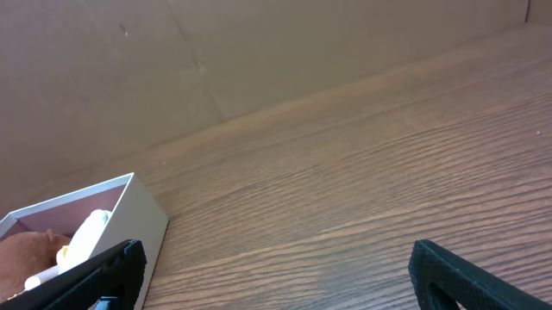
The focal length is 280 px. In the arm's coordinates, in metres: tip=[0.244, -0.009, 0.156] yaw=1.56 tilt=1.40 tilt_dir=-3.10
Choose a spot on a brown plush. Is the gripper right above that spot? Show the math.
Brown plush: pixel (29, 249)
Where the gripper would land: below the picture
Gap right in the picture ≈ -0.337 m
Gap up in the picture ≈ 0.145 m
Picture right, in the arm's axes = (cos(yaw), sin(yaw)) = (cos(1.56), sin(1.56)) = (0.011, 1.000)
Picture up, in the arm's axes = (-sin(yaw), cos(yaw)) = (-1.000, 0.011)
Move = gap right × picture right + gap up × picture up = -0.337 × (0.011, 1.000) + 0.145 × (-1.000, 0.011) = (-0.149, -0.335) m
New position = tip + move = (0.244, -0.009) + (-0.149, -0.335) = (0.095, -0.344) m
Length of the move = √((-0.149)² + (-0.335)²) = 0.367 m
Lined up (within 0.02 m)? 0.367 ≥ 0.02, so no
